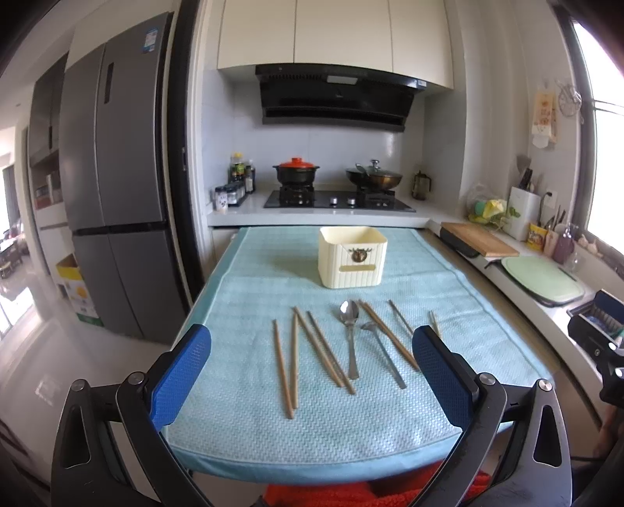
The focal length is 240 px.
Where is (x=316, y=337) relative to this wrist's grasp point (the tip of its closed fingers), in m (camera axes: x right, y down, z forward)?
(0.011, 0.119, 0.320)

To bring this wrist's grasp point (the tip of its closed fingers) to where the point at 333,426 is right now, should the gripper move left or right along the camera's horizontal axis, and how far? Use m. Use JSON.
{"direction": "right", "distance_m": 0.033}

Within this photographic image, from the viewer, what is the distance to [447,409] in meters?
0.068

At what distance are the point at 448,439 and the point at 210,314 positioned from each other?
1.730ft

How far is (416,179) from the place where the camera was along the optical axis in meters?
1.401

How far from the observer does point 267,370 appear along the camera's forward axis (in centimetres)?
37.7

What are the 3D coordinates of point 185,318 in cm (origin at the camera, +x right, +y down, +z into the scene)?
(-67.7, 32.7, 115.1)

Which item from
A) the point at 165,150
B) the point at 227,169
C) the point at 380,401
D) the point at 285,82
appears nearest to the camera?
the point at 380,401

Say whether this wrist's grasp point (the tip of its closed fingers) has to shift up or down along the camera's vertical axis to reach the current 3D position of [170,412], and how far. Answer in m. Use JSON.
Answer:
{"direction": "down", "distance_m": 0.022}

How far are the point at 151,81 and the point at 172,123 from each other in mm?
260

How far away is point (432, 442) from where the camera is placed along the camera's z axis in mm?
239

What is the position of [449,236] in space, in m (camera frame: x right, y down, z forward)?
(0.562, -0.088, 0.860)

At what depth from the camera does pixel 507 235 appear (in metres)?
0.885

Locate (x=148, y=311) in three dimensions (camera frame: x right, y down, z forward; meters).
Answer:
(-0.932, 0.306, 1.138)

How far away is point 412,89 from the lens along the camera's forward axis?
3.231 feet

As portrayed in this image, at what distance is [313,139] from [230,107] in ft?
1.837

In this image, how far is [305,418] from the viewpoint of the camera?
0.295m

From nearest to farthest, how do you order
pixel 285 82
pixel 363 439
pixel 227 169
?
pixel 363 439 < pixel 285 82 < pixel 227 169

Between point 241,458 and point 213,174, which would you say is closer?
point 241,458

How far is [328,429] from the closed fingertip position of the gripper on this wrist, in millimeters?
254

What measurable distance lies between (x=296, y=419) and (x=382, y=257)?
0.431m

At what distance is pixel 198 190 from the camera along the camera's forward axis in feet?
2.902

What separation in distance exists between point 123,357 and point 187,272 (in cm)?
86.1

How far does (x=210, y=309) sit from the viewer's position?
0.518m

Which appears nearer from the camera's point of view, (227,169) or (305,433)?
(305,433)

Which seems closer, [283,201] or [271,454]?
[271,454]

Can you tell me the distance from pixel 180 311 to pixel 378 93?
1.621 m
